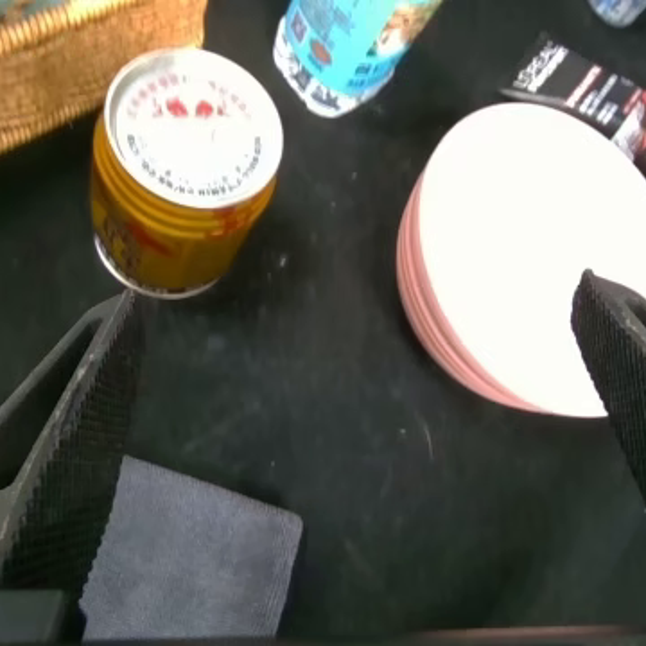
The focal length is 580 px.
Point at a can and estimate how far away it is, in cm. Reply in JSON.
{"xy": [189, 131], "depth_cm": 18.9}
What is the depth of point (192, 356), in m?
0.26
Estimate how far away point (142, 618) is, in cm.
20.6
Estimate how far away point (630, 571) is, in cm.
30.5
